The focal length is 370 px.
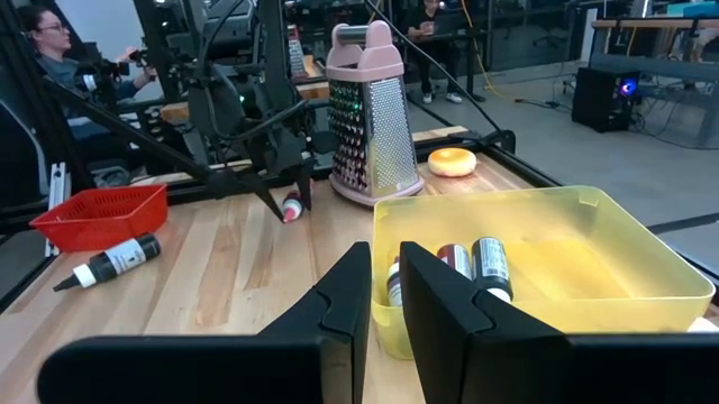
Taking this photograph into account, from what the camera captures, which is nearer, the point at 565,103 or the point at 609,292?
the point at 609,292

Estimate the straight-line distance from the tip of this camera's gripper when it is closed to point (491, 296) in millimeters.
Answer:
40

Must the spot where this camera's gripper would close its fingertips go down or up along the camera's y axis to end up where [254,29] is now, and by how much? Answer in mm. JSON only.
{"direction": "up", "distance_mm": 232}

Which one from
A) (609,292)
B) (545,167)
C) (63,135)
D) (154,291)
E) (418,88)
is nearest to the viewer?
(609,292)

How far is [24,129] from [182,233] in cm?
32.9

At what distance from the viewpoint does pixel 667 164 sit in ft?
7.831

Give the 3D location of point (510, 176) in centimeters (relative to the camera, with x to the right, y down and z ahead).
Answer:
(25.5, -4.4, 61.6)

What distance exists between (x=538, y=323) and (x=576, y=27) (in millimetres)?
5345

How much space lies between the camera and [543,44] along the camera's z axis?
14.261 ft

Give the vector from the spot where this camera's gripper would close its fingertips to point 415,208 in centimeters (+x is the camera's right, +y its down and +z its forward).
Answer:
(5.8, -1.2, 33.8)

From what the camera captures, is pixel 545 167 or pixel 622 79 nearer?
pixel 545 167

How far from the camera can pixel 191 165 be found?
0.645 metres

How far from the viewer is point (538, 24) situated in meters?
4.241

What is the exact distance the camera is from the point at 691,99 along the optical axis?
2695 millimetres

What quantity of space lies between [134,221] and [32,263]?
171mm

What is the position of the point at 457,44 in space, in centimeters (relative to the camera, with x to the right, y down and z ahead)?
(109.4, -176.0, 405.6)

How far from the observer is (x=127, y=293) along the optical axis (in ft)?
1.441

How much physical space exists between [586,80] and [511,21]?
1.583 m

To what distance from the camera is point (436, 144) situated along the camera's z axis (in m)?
0.740

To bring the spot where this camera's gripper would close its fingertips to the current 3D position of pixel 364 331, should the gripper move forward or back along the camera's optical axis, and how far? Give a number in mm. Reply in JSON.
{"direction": "back", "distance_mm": 30}

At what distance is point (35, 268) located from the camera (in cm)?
51.2

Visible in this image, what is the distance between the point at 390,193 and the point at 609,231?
276mm

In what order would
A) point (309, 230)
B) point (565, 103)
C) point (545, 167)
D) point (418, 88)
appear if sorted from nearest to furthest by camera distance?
1. point (309, 230)
2. point (545, 167)
3. point (565, 103)
4. point (418, 88)

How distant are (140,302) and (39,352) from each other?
9.5 centimetres

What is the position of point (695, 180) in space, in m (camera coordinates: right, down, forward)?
(2.010, -0.137, 2.170)

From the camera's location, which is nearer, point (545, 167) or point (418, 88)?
point (545, 167)

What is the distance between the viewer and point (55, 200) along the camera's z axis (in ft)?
1.924
